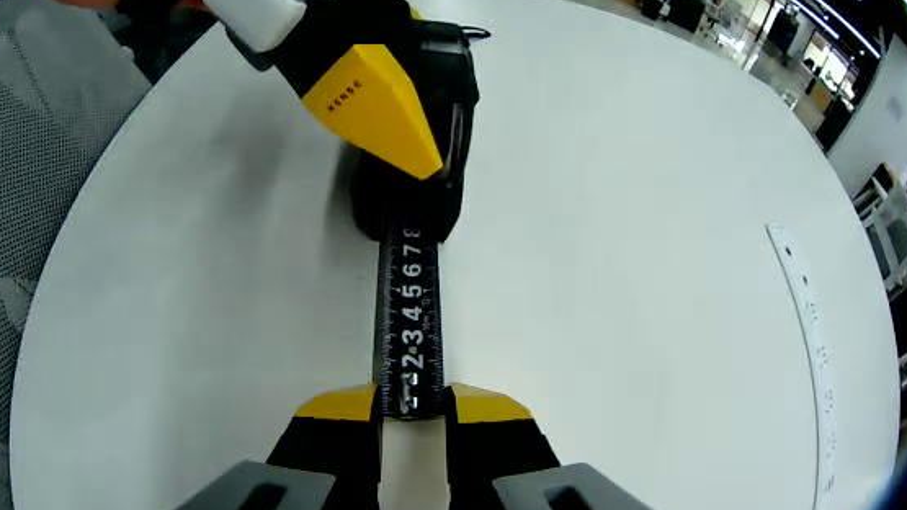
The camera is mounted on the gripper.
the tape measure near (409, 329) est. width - 24 mm.
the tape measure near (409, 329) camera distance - 122 mm.
